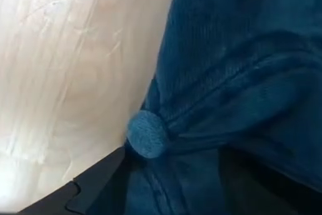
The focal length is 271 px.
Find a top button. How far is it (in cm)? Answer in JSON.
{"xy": [145, 133], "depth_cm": 10.0}
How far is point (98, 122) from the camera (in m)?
0.10
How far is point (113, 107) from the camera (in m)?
0.10
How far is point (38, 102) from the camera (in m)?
0.10
